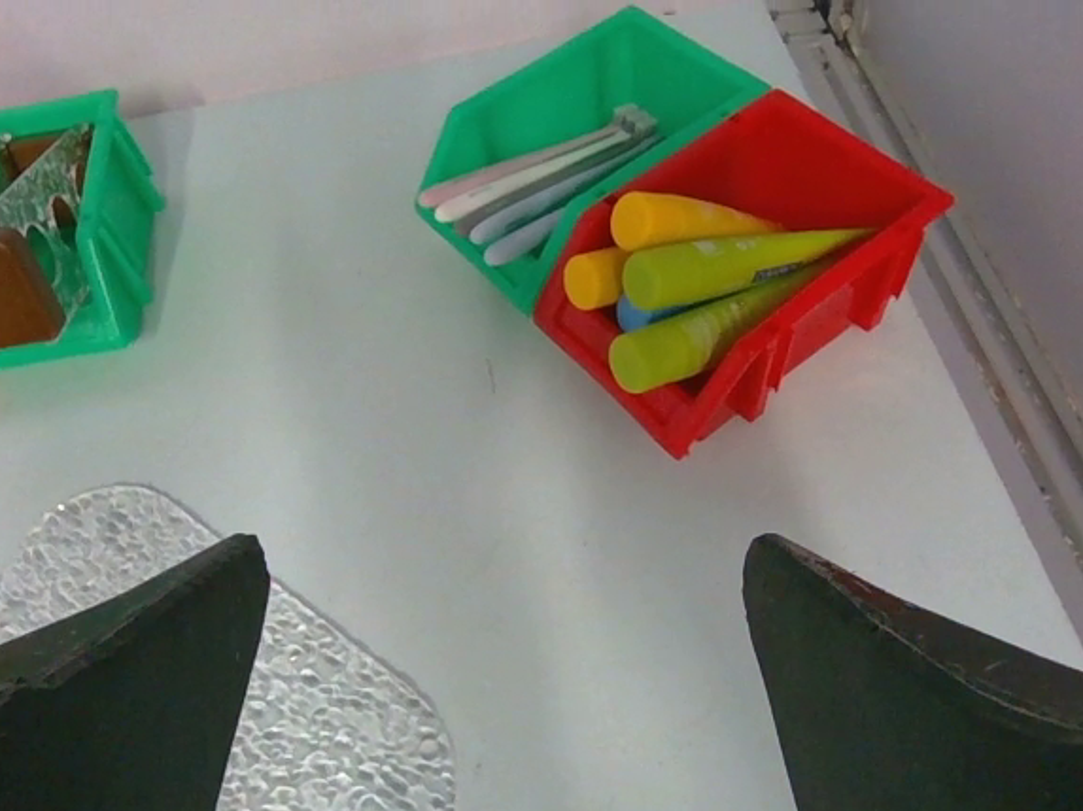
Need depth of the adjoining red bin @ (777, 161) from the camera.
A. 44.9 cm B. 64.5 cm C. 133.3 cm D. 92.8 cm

A

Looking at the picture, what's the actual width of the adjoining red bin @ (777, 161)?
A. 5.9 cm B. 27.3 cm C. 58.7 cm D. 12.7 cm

D

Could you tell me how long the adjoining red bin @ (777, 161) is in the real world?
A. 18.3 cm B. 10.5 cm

A

